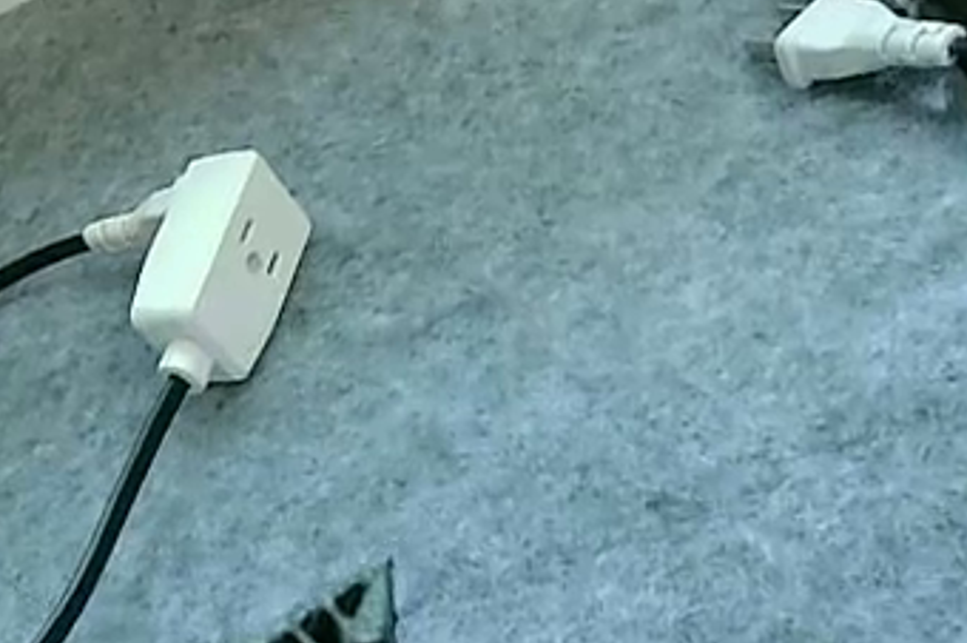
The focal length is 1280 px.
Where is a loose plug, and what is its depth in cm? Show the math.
Pixel: (834, 35)
Edge pixels: (774, 42), (932, 20)
Size in the image = √((932 − 774)² + (42 − 20)²) = 160 px
True size ≈ 4.0 cm
Depth = focal length × true size ÷ size in the image = 1280 × 4.0 ÷ 160 = 32.0 cm
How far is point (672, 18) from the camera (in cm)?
36.8
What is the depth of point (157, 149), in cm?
41.8
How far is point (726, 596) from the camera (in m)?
0.247
